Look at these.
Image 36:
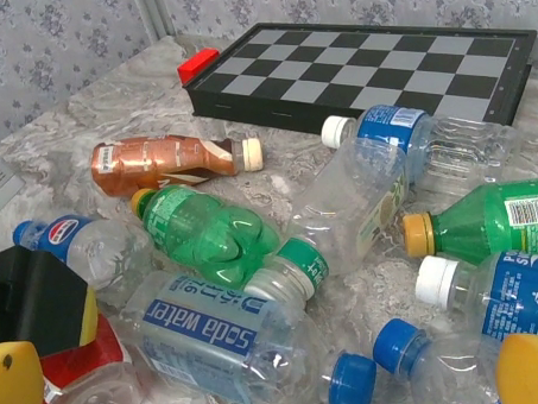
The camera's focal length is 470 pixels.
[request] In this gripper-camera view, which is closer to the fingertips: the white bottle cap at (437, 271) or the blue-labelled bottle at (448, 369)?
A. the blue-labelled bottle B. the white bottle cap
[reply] A. the blue-labelled bottle
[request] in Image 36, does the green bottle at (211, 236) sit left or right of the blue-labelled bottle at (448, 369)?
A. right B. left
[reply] B. left
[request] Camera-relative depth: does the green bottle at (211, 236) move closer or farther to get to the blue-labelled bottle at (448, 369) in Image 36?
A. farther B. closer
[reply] B. closer
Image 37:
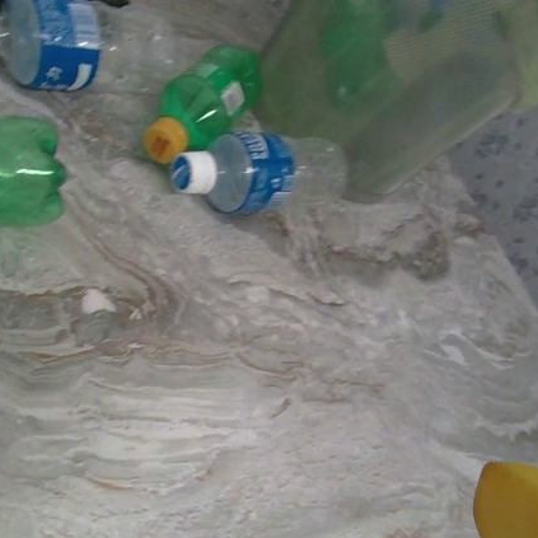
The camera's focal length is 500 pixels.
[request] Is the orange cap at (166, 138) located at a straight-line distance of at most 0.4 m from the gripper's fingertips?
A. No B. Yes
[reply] B. Yes
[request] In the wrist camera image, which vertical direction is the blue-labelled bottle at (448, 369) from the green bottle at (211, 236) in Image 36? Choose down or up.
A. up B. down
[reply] B. down
